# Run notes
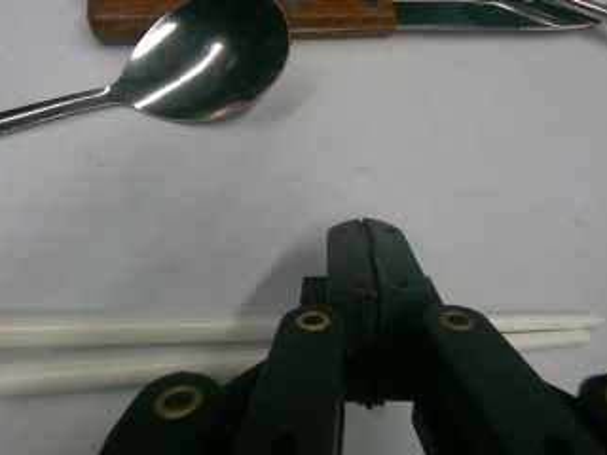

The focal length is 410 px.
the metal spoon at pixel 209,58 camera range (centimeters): 11.8
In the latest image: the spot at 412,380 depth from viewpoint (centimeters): 7.0
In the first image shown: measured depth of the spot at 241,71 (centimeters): 11.9
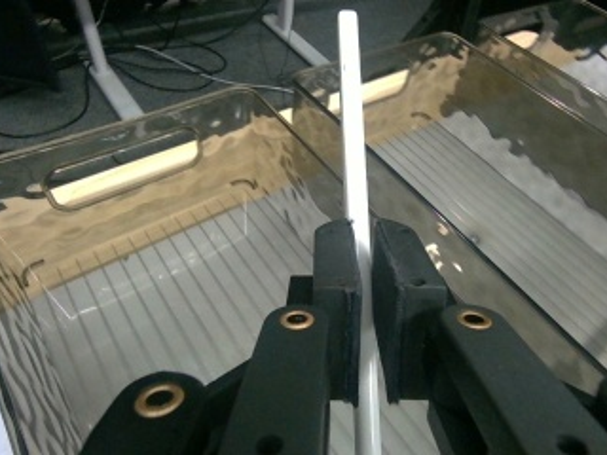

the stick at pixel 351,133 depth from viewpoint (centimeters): 13.1
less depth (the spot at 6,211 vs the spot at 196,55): spot at 6,211
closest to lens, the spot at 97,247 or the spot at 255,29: spot at 97,247
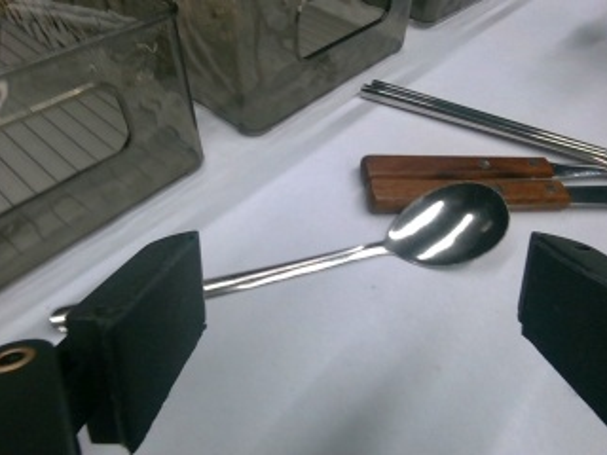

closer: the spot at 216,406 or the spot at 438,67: spot at 216,406
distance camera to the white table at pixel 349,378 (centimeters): 14.5
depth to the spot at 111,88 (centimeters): 15.2
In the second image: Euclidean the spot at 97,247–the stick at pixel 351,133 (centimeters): 18.6
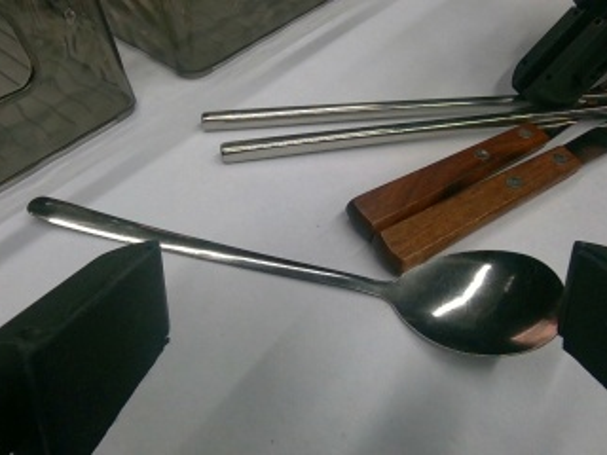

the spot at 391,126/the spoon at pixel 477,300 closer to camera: spoon at pixel 477,300
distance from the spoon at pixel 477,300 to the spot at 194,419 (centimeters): 8.9
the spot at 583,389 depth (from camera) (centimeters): 11.9
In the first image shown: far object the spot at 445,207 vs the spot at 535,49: spot at 535,49
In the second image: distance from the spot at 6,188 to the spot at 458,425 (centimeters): 22.0
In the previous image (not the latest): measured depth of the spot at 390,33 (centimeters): 26.9
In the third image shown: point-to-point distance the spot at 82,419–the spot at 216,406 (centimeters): 8.1
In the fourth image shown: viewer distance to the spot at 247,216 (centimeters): 15.8
